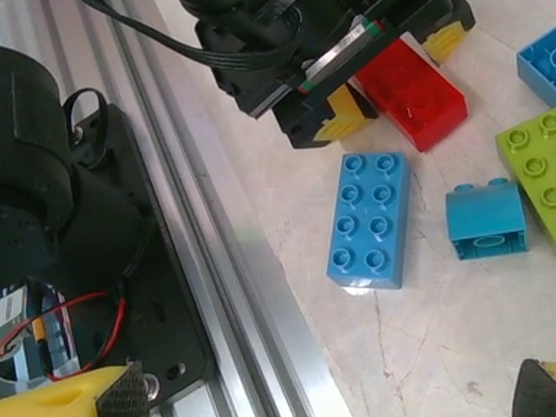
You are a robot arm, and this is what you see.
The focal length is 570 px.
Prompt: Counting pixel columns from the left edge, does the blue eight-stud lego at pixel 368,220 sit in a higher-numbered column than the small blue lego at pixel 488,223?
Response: no

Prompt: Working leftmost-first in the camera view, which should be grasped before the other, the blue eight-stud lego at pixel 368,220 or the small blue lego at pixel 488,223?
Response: the blue eight-stud lego

